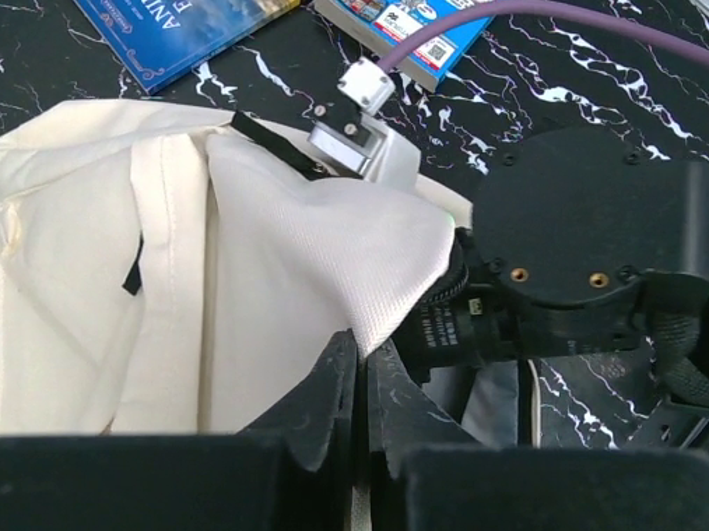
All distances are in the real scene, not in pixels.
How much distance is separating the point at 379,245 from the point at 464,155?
323 millimetres

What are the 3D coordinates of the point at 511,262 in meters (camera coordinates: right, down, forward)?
(0.049, -0.001, 0.169)

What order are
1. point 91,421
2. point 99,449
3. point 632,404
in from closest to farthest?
1. point 99,449
2. point 91,421
3. point 632,404

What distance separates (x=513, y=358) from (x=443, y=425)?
163mm

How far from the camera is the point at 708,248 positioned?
15.4 cm

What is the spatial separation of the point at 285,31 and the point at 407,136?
0.465 feet

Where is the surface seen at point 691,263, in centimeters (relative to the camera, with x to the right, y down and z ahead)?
(9.5, -0.1, 15.0)

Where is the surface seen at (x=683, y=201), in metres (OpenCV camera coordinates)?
(0.095, -0.018, 0.154)

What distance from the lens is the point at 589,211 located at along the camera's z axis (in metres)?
0.163

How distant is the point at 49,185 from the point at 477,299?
0.303m

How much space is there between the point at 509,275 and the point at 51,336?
0.319 m

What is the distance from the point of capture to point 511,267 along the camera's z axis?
16.9cm

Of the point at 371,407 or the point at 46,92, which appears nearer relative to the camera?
the point at 371,407

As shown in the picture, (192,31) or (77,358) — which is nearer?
(77,358)

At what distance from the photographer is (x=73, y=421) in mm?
350

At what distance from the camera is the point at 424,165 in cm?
45.4

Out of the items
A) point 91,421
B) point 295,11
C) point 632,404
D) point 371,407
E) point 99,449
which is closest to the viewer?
point 99,449

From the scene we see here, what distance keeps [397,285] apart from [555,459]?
11.0 cm

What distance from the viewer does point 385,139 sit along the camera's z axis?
0.839 feet

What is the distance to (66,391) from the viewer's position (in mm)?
356

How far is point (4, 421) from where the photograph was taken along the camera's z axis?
35.5cm

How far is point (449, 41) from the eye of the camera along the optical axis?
1.501ft

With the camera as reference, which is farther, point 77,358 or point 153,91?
point 153,91
